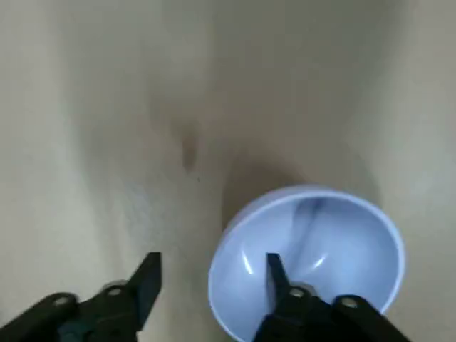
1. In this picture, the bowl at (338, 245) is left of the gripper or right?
right
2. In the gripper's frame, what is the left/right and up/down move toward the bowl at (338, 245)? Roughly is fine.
0.10 meters right; 0.02 meters down
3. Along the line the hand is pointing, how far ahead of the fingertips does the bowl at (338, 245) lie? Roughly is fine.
around 0.08 meters
